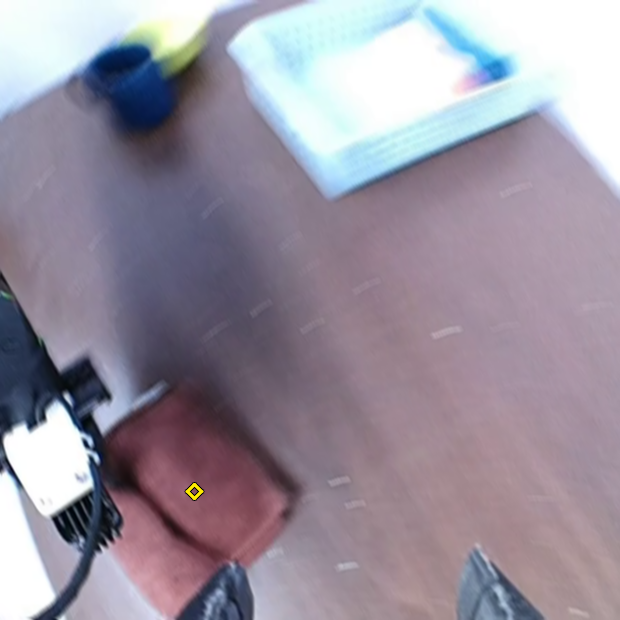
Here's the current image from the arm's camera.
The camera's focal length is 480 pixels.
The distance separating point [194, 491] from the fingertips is 0.28 m.
